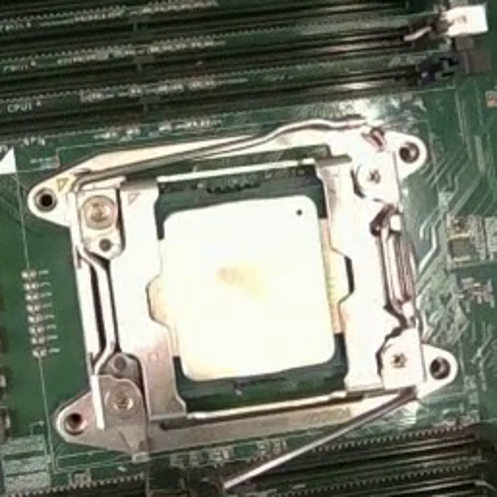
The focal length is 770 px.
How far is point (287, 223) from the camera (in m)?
0.188
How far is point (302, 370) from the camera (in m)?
0.190
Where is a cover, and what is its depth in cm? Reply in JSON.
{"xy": [120, 296], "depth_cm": 18.7}
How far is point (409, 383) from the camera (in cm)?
19.1
